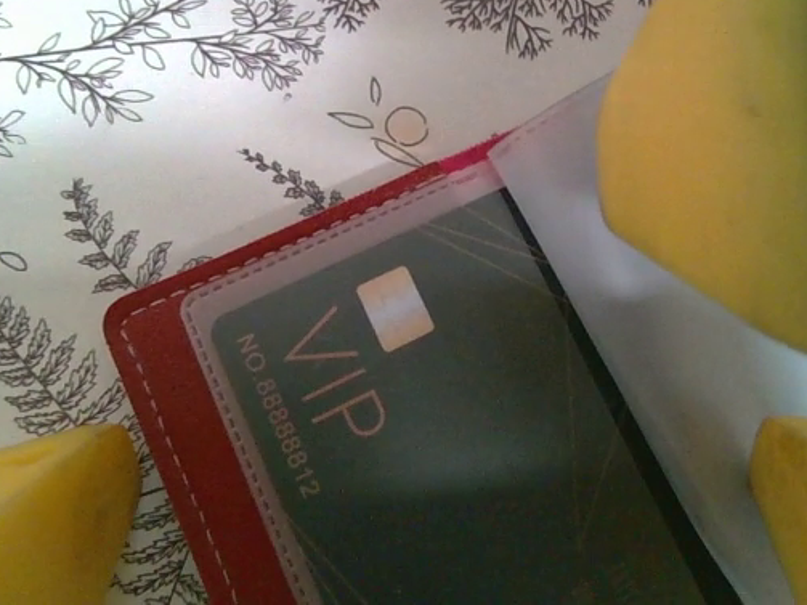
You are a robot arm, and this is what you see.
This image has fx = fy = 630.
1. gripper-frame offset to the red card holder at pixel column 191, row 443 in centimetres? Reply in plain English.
To get to the red card holder at pixel column 191, row 443: 3.7cm to the left, 0.3cm up and 0.2cm back.
